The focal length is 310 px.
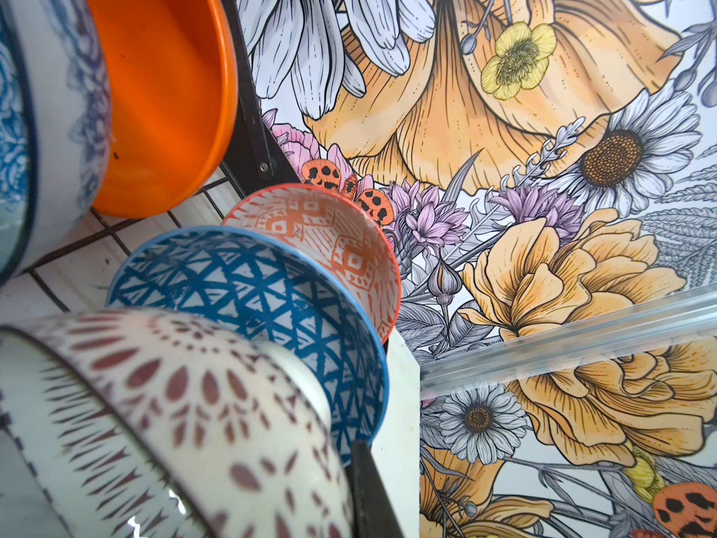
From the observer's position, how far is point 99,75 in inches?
2.91

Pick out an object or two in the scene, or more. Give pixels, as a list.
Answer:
- blue-white geometric bowl [245,287]

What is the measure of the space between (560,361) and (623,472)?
14.0 cm

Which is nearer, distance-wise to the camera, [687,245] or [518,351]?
[687,245]

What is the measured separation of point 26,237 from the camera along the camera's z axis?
0.063 meters

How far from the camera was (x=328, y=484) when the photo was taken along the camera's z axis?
5.9cm

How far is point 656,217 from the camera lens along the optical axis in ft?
1.248

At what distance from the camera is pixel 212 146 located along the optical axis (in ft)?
0.409

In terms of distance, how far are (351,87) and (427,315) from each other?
1.056 feet

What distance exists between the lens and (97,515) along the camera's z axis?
9.7 cm

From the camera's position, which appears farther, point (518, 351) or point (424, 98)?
point (518, 351)

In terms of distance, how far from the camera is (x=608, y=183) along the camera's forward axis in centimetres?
37.0

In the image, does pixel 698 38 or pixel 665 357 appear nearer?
pixel 698 38

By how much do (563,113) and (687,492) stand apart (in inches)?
14.15

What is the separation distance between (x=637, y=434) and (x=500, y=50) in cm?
40.7

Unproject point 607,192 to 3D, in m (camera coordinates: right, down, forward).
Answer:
(0.277, -0.079, 0.375)

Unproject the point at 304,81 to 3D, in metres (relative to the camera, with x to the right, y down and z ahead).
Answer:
(-0.066, -0.203, 0.362)

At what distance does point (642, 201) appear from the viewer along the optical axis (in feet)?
1.227
